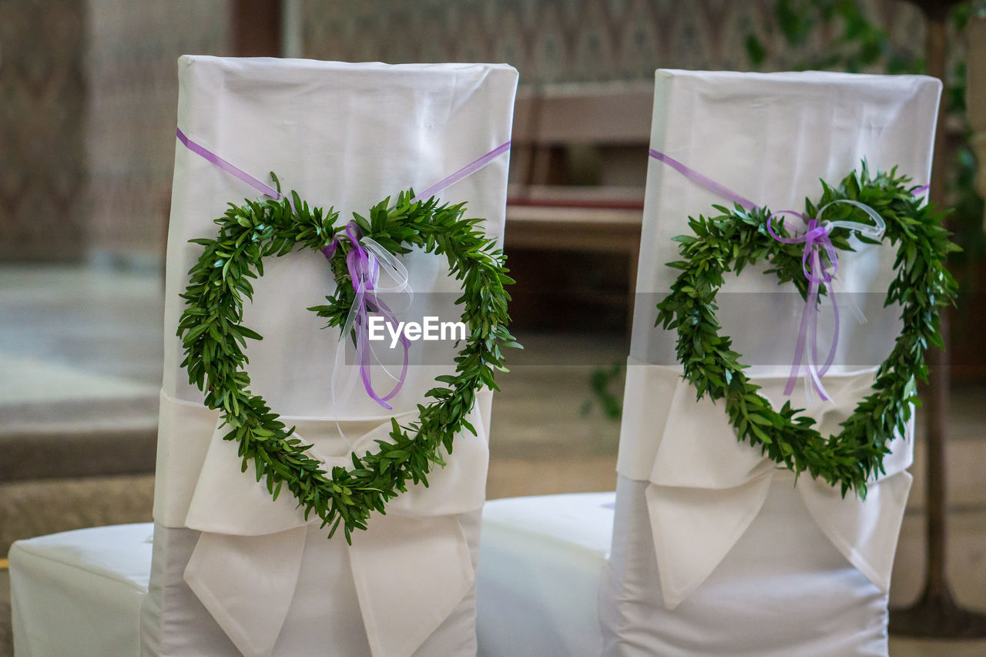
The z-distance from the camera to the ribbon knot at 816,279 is 2.29 meters.
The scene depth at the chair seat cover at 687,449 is 2.29 meters.
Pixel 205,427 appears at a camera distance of 2.10 meters.
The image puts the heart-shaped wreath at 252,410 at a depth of 2.06 meters.
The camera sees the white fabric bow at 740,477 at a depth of 2.33 meters.
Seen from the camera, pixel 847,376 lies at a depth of 2.41 meters.
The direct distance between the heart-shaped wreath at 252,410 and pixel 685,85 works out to 0.71 meters.
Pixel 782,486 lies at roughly 2.38 meters from the camera.
